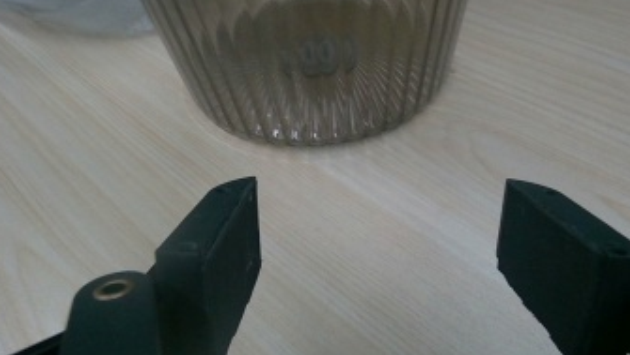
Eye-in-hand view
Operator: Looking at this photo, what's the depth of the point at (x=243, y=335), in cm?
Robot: The camera is 16 cm from the point at (x=243, y=335).
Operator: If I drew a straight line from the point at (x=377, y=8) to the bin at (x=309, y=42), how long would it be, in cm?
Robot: About 3 cm apart.
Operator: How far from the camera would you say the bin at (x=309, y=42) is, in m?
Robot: I'd say 0.18 m.
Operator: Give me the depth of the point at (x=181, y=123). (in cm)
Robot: The point at (x=181, y=123) sits about 25 cm away.
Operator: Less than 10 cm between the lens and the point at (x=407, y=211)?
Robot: Nope
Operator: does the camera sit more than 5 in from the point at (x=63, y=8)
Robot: Yep
